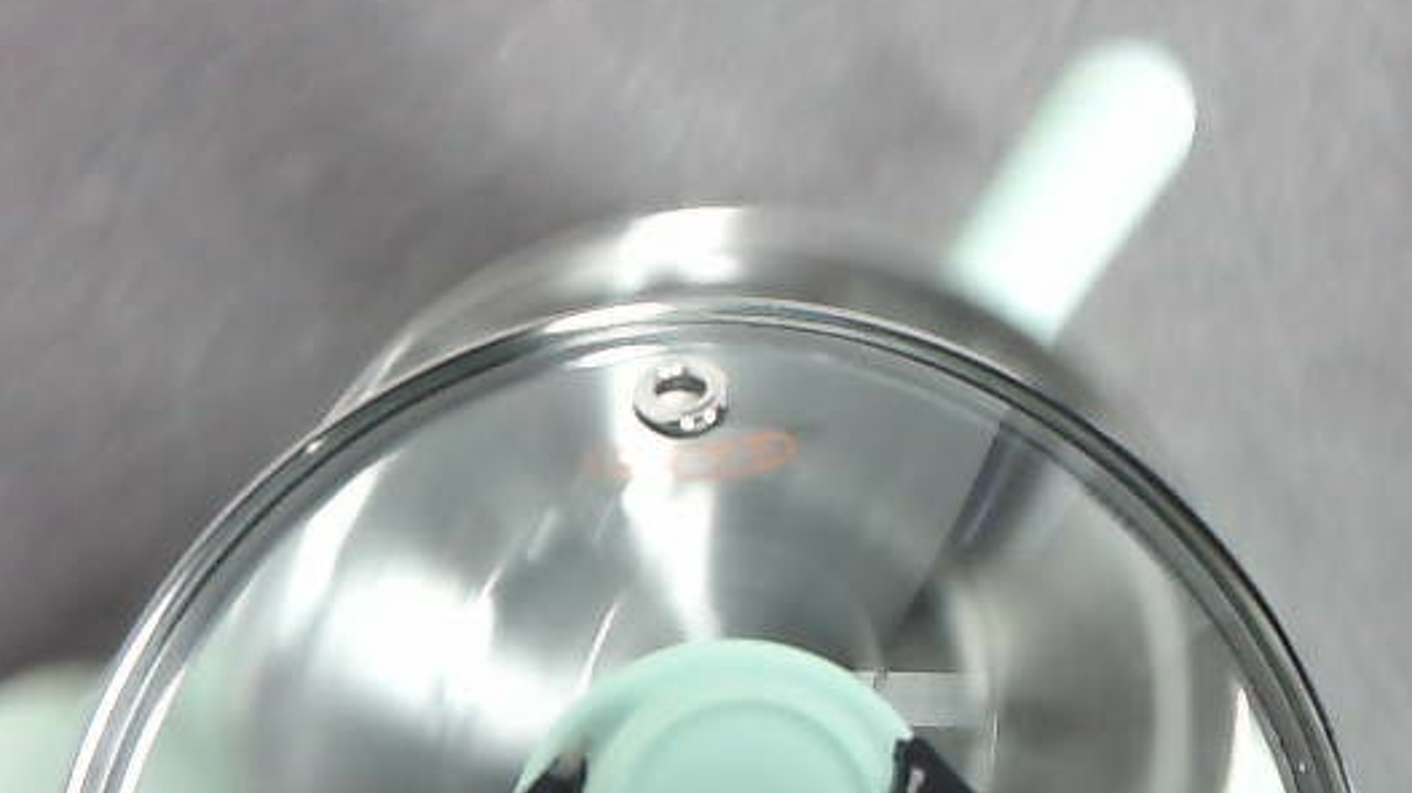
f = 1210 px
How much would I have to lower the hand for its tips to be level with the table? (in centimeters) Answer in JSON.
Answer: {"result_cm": 20.5}
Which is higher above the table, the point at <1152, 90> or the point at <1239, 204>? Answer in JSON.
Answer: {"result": "point at <1152, 90>"}
